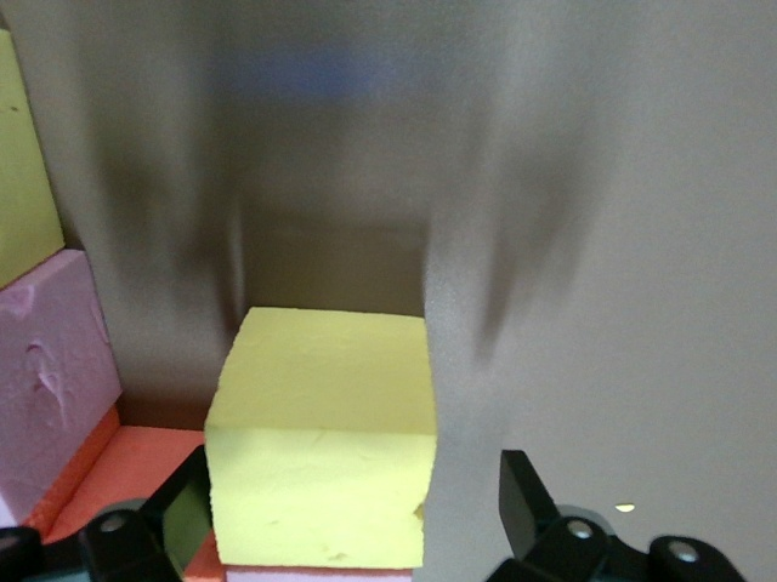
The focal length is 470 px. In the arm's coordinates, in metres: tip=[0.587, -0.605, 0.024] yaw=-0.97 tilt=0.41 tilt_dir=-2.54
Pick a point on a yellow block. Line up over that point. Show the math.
Yellow block: pixel (323, 424)
Where the gripper would land: (362, 473)
Gap right in the image ≈ -0.007 m
Gap up in the image ≈ 0.048 m
Image right, in the arm's axes = (cos(yaw), sin(yaw)) = (cos(-0.97), sin(-0.97)) = (0.565, -0.825)
Image up, in the arm's axes = (-sin(yaw), cos(yaw)) = (0.825, 0.565)
Move = gap right × image right + gap up × image up = -0.007 × (0.565, -0.825) + 0.048 × (0.825, 0.565) = (0.036, 0.033) m
Goal = tip + move = (0.587, -0.605) + (0.036, 0.033) = (0.623, -0.572) m
Length of the move = √(0.036² + 0.033²) = 0.049 m
Lined up to begin with (within 0.02 m)? 0.049 ≥ 0.02, so no
